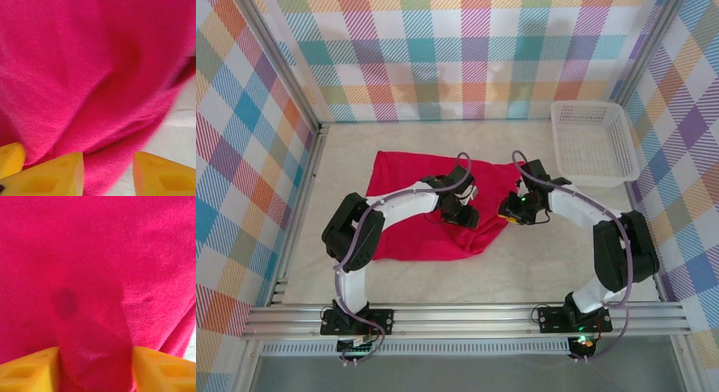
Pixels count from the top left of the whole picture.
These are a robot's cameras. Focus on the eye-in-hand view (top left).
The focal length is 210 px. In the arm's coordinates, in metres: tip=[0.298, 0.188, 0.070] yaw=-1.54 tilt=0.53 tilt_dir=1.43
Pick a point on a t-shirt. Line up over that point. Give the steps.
T-shirt: at (70, 36)
Going straight down, the gripper lands at: (143, 117)
Error right in the image ≈ -0.053 m
Error up in the image ≈ 0.047 m
Image right, in the arm's axes = (cos(yaw), sin(yaw)) = (cos(-1.54), sin(-1.54)) = (0.031, -1.000)
Image up, in the arm's axes = (-sin(yaw), cos(yaw)) = (1.000, 0.031)
Move = error right × image right + error up × image up = -0.053 × (0.031, -1.000) + 0.047 × (1.000, 0.031) = (0.045, 0.054) m
Goal = tip + move = (0.298, 0.188) + (0.045, 0.054) = (0.343, 0.242) m
Distance to move = √(0.045² + 0.054²) = 0.070 m
Lined up already (within 0.02 m)? 0.070 ≥ 0.02, so no
